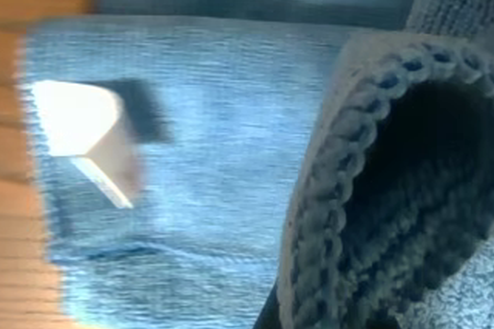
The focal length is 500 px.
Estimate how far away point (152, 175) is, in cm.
13.9
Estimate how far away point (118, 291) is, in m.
0.15
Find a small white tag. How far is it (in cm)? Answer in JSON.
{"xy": [81, 108], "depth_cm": 12.9}
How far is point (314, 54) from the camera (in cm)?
13.0
